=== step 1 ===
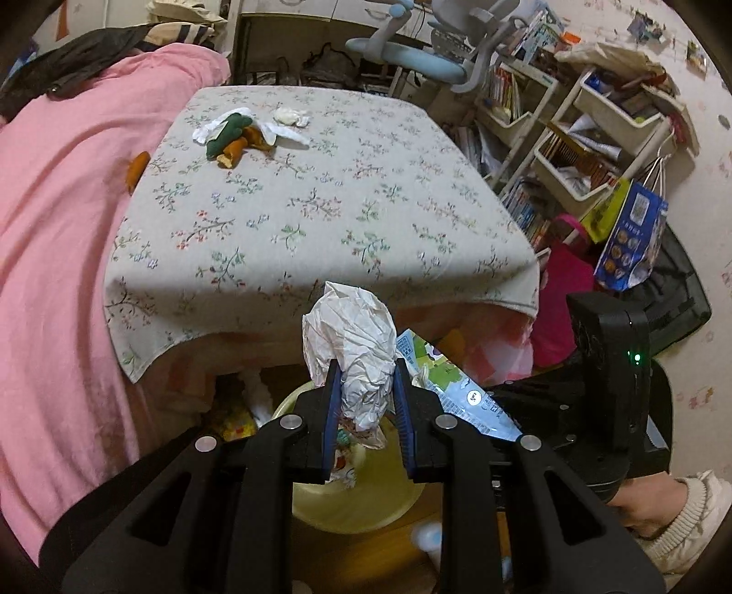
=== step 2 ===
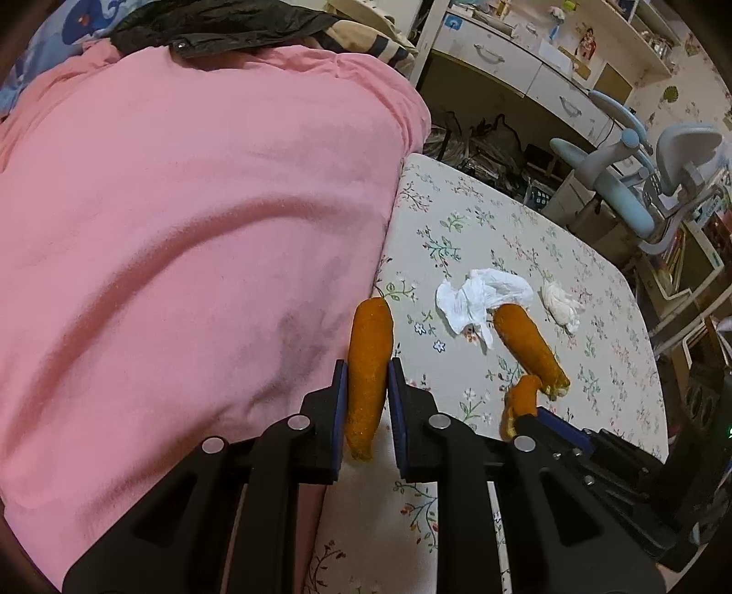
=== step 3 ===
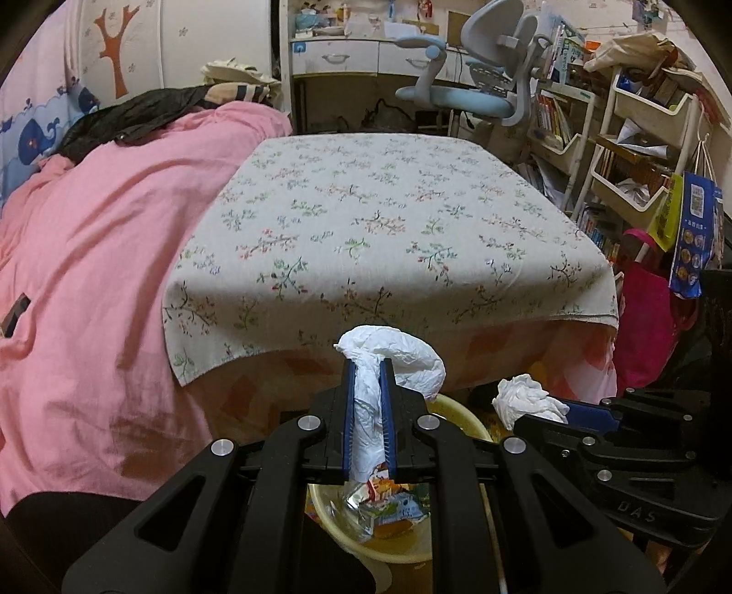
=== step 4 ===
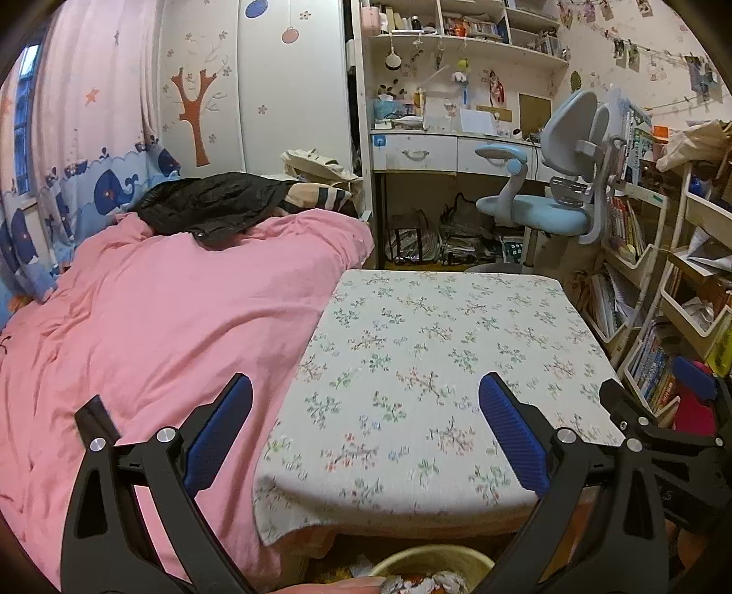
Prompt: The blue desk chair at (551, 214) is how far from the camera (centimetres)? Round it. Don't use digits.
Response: Seventy-one centimetres

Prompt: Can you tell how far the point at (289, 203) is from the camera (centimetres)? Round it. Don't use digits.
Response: Eighty-seven centimetres

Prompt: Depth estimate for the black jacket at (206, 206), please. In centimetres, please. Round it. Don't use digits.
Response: Eighty-six centimetres

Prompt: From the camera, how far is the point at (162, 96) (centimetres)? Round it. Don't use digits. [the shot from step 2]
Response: Seventeen centimetres

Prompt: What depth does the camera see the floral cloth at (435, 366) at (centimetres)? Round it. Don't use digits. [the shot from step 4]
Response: Thirty-nine centimetres

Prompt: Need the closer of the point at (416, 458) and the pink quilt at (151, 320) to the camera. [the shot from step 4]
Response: The point at (416, 458)

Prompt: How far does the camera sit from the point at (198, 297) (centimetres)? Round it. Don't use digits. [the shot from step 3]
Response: Twenty-two centimetres

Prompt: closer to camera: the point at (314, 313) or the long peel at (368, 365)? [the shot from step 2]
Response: The long peel at (368, 365)

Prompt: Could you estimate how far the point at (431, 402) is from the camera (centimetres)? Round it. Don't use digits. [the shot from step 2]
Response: Nine centimetres

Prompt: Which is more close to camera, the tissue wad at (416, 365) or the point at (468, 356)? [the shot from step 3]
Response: The tissue wad at (416, 365)

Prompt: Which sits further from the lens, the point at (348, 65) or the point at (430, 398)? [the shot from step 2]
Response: The point at (348, 65)

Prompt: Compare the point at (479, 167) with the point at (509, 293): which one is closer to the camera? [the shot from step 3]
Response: The point at (509, 293)

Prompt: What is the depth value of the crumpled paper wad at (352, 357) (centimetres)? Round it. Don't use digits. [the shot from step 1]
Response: Twelve centimetres

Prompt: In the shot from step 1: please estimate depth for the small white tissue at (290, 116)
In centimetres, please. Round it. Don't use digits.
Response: Thirty-six centimetres

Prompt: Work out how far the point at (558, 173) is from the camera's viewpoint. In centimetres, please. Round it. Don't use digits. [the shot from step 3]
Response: Eighty-six centimetres

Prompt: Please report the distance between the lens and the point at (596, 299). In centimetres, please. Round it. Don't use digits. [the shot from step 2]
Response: Thirty centimetres

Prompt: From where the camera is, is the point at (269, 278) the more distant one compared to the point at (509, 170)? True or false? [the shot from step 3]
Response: False

